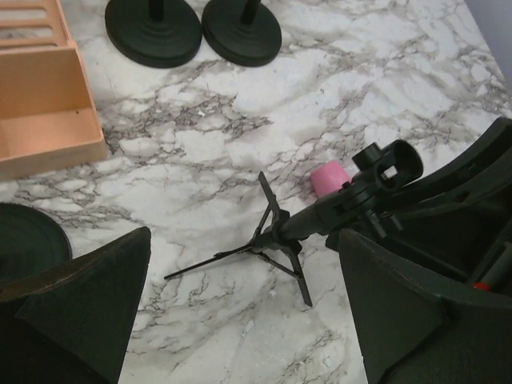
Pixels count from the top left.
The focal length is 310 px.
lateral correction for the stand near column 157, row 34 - 4.4 inches to the left
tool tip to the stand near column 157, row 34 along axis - 11.8 inches
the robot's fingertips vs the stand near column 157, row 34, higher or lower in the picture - lower
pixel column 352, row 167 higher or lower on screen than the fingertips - higher
